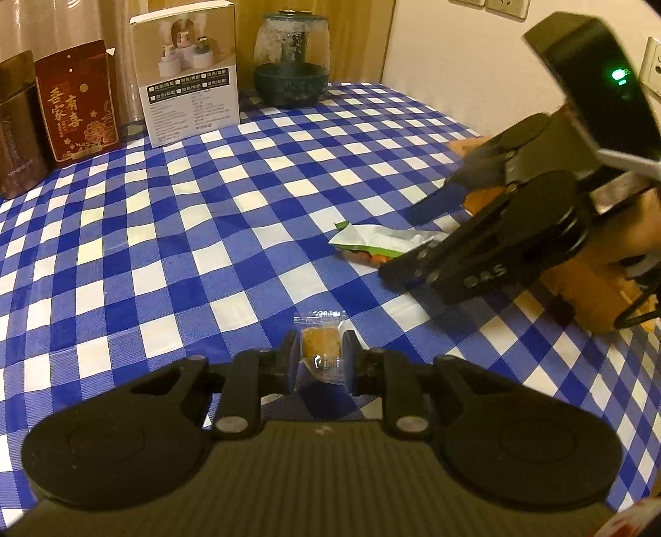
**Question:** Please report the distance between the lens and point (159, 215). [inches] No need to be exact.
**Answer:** Estimated at 10 inches.

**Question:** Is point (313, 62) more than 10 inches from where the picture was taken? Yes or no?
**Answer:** yes

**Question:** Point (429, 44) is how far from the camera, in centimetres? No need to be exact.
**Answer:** I'd say 49 centimetres.

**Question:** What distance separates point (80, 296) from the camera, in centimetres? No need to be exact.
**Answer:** Point (80, 296) sits about 19 centimetres away.

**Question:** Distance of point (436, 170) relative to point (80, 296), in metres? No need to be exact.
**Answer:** Straight line: 0.41 metres.

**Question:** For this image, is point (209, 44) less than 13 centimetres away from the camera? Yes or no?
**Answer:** no

